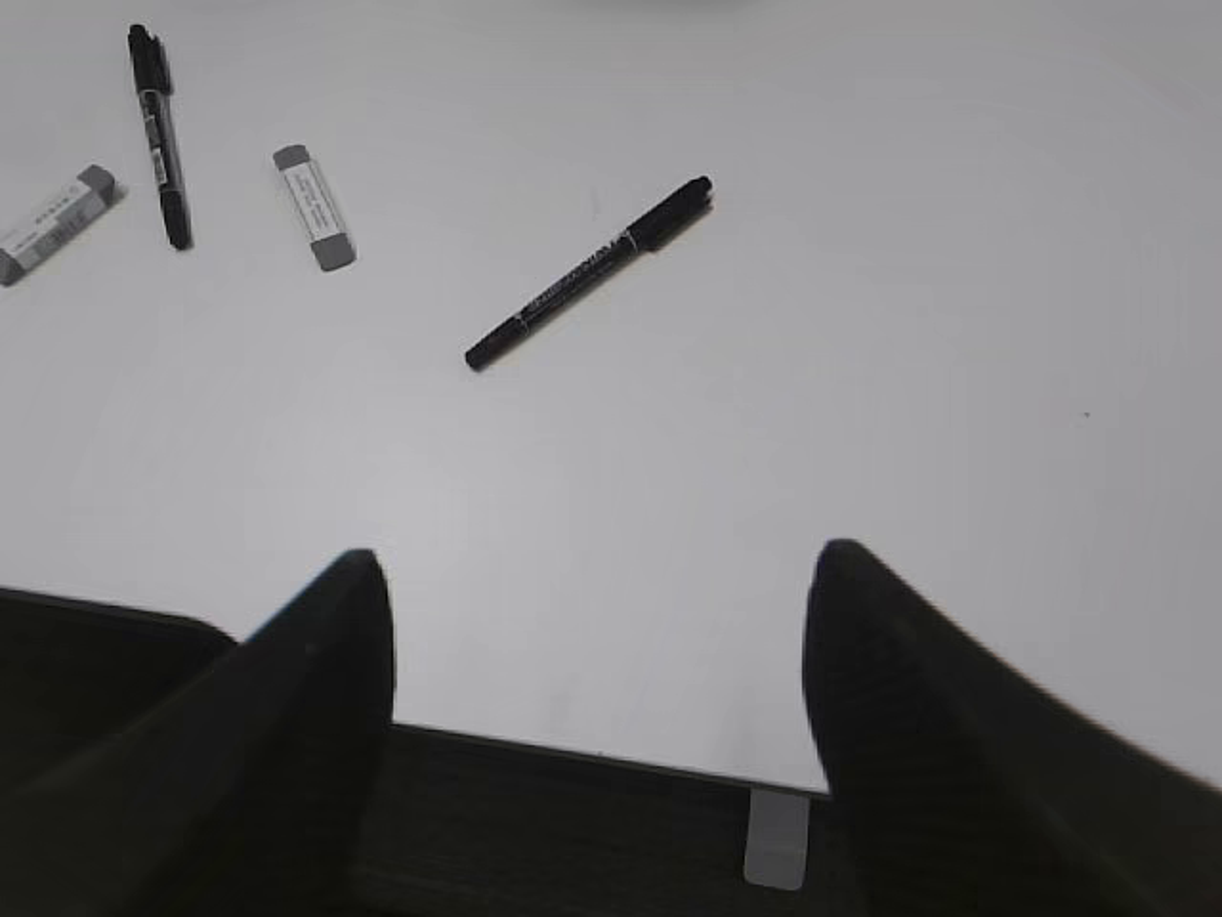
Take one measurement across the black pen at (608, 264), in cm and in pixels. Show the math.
Actual size: about 13.4 cm
Edge pixels: (472, 368), (711, 186)
Apparent size = sqrt((711 - 472)^2 + (368 - 186)^2) = 300 px
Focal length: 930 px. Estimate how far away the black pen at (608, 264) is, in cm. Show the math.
Depth = focal length * actual size / apparent size = 930 * 13.4 / 300 = 41.5 cm
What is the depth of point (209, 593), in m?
0.337
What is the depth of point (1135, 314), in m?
0.395
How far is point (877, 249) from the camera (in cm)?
41.0
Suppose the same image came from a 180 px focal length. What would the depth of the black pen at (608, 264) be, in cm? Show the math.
Depth = focal length * actual size / apparent size = 180 * 13.4 / 300 = 8.0 cm
